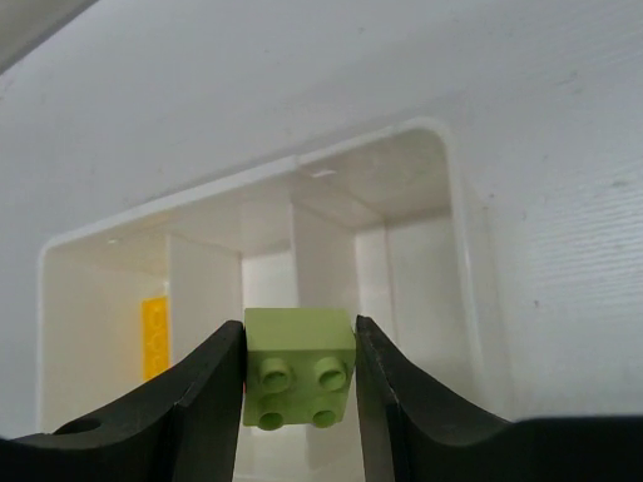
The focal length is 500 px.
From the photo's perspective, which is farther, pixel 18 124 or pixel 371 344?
pixel 18 124

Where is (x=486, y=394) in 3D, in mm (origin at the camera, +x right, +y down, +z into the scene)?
(54, 50, 158)

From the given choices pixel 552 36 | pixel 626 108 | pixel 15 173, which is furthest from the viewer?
pixel 15 173

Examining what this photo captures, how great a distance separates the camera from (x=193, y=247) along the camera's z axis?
0.972 ft

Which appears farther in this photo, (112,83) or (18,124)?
(18,124)

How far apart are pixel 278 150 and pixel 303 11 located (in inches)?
3.80

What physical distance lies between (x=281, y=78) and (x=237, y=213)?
0.132 metres

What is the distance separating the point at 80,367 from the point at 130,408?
0.258 m

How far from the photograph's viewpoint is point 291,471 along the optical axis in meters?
0.295

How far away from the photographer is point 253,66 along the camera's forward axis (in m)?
0.360

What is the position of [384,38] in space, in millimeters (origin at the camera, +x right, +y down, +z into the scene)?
(38, -123, 305)

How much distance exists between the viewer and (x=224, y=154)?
1.187 ft

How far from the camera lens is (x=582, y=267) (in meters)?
0.229

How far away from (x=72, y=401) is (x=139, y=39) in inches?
12.17

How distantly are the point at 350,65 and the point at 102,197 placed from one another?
25.4 cm

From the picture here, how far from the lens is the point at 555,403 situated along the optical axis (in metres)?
0.226

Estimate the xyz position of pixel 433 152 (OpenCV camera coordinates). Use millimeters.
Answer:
(44, -35, 199)

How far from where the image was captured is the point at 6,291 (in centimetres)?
50.5

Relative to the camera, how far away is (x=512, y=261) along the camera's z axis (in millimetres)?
246

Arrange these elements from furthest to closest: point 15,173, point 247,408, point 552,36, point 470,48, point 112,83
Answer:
point 15,173 → point 112,83 → point 470,48 → point 552,36 → point 247,408

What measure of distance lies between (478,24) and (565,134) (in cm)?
8.1

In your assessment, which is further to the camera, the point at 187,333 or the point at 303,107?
the point at 303,107

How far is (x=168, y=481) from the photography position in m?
0.069
